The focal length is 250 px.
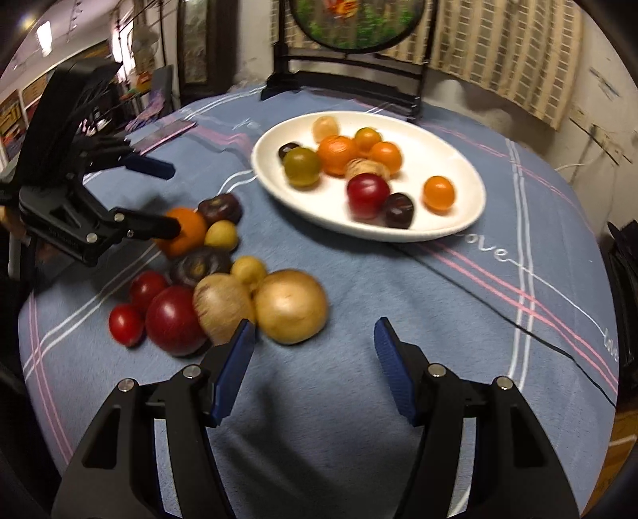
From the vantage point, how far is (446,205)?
0.663 feet

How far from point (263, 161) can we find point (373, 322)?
184 mm

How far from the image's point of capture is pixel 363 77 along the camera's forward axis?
920 millimetres

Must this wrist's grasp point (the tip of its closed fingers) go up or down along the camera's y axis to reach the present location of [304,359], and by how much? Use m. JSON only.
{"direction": "down", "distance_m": 0.022}

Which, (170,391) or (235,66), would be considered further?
(235,66)

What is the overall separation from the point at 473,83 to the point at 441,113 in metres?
0.464

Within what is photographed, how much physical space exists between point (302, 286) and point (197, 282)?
0.235ft

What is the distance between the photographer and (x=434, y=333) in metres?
0.146

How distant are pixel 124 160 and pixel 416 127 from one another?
0.357 metres

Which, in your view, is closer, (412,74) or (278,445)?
(278,445)

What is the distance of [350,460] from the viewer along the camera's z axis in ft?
0.325

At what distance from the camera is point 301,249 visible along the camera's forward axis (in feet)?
0.627

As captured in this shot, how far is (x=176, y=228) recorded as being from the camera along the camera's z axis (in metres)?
0.151

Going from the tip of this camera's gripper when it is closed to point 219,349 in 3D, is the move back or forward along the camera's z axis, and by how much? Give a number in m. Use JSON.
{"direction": "back", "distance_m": 0.041}

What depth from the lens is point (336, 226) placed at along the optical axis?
0.563 feet

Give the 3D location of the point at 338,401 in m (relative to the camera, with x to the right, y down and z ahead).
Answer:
(0.013, 0.079, 0.122)

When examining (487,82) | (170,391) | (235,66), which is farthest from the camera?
(235,66)

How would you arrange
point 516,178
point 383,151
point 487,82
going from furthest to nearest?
point 487,82, point 516,178, point 383,151

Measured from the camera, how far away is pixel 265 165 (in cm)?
23.1

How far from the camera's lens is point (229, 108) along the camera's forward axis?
0.418m

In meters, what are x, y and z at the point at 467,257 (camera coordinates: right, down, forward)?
(0.133, -0.003, 0.187)

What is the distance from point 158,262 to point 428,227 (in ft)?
0.785

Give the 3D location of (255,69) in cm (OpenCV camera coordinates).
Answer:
(-38.5, -122.8, 118.5)

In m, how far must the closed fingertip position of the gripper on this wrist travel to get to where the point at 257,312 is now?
0.035

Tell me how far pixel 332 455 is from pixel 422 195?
0.745ft

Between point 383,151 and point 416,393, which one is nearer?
point 416,393

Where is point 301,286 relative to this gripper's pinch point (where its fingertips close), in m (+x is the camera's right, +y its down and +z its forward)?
(-0.009, -0.022, 0.007)
